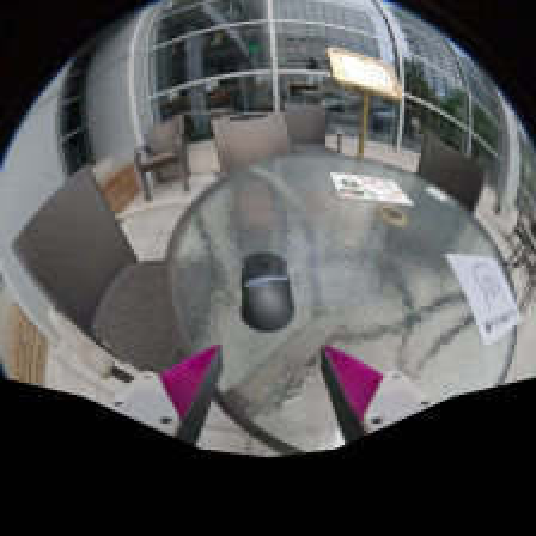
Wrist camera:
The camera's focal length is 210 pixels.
Query: narrower than 0.082m, the dark grey computer mouse? (yes/no)
Result: Yes
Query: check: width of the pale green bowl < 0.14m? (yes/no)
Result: There isn't a pale green bowl in this view.
